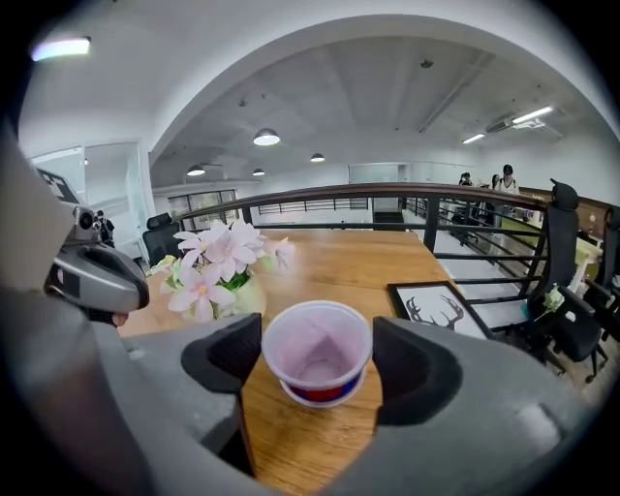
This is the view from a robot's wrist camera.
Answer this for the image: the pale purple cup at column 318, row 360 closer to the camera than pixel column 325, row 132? yes
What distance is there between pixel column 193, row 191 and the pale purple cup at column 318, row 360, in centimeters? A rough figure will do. 669 cm
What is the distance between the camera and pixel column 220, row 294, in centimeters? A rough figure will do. 14 cm
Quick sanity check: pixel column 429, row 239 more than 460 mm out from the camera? yes
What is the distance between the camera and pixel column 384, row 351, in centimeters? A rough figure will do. 7 cm
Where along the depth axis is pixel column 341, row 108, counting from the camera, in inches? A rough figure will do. 120 in
